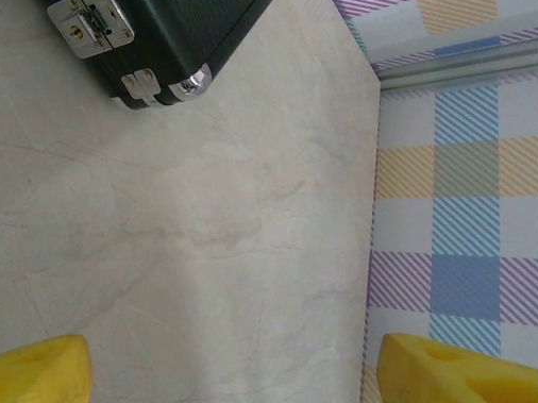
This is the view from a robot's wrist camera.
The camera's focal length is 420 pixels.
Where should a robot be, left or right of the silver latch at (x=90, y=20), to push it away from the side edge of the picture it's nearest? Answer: left
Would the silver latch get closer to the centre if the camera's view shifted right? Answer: no
